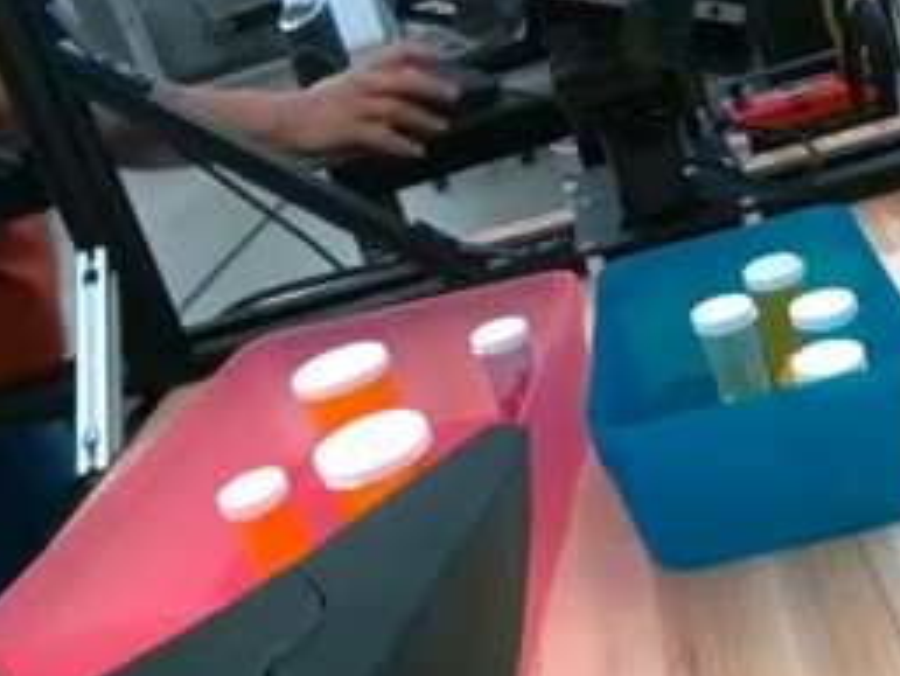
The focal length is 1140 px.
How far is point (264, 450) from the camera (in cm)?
57.7
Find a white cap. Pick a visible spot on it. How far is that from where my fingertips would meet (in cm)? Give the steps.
Where the fingertips would meet: at (718, 460), depth ≈ 10.9 cm
White cap: at (383, 443), depth ≈ 44.4 cm
Forward = object depth − fingertip depth = 44.4 − 10.9 = 33.5 cm
Right of the fingertips ≈ -9.8 cm
Down from the fingertips ≈ 5.0 cm
Distance = √(forward² + right² + down²) = √(33.5² + (-9.8)² + 5.0²) = 35.3 cm
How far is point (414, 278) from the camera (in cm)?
80.4
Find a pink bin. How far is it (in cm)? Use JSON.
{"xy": [141, 569], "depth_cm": 44.9}
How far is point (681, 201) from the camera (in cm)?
76.7
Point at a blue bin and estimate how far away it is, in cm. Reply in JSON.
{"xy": [772, 471], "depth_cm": 40.4}
